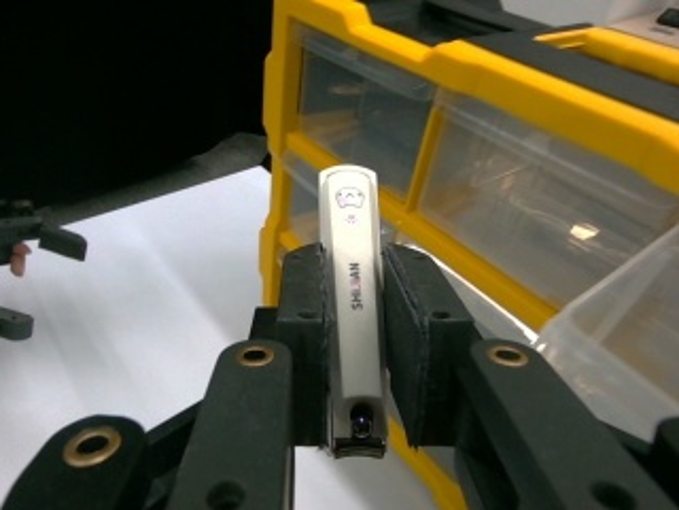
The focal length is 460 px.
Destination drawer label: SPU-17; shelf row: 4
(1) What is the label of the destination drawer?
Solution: The label of the destination drawer is SPU-17.
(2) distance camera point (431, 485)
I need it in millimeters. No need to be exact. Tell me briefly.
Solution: 354 millimeters from the camera.
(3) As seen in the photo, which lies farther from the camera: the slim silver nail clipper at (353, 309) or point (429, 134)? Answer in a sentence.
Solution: Point (429, 134) lies farther out.
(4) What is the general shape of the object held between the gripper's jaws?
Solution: The object is long and narrow, with a rounded upper end.
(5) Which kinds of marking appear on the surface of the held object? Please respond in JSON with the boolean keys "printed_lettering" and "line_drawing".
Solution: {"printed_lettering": true, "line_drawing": true}
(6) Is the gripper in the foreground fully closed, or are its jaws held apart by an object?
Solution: The gripper is closed upon an object, which holds its jaws slightly apart.
